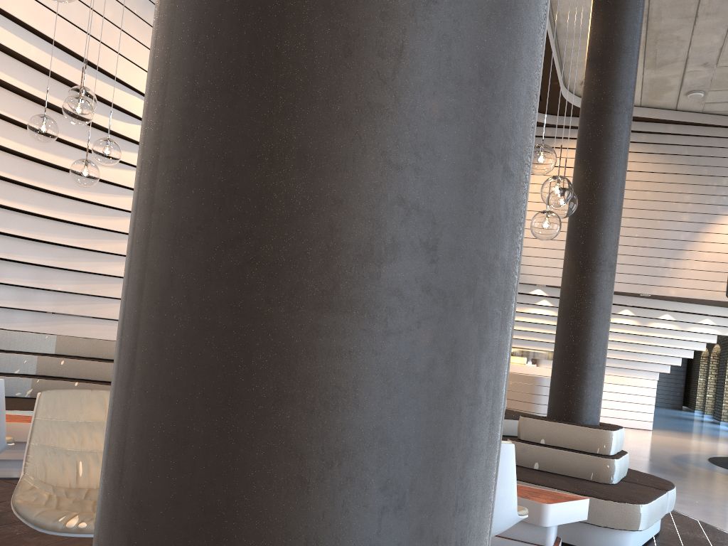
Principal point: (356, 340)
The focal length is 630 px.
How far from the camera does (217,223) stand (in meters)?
0.46

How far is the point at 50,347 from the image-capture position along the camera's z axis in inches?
202

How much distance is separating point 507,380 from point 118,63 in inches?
197

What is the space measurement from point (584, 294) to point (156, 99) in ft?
14.5

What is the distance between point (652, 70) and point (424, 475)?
11.9 m

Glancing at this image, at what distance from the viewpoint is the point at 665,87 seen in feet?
35.5

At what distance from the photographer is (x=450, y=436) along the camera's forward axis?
483 mm

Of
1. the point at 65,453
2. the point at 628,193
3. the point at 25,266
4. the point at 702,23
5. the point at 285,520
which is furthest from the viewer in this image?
the point at 628,193

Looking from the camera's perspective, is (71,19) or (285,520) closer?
(285,520)

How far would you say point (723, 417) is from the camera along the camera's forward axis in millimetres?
18334

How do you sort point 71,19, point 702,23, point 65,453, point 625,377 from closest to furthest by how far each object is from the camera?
point 65,453, point 71,19, point 702,23, point 625,377

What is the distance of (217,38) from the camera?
467 mm

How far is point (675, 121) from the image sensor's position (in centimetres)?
1177

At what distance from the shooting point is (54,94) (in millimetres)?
4361

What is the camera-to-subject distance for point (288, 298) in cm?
44

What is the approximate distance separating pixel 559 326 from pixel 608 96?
5.58ft

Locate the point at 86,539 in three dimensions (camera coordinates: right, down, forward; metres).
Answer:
(-1.32, 0.97, 3.06)

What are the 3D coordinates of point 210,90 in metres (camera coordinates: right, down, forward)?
(-0.11, -0.19, 0.47)

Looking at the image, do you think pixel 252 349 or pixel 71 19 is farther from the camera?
pixel 71 19

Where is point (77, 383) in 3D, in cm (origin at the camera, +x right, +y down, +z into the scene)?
(-226, 35, 509)

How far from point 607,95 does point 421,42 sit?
15.5 ft

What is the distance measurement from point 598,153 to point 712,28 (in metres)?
6.27
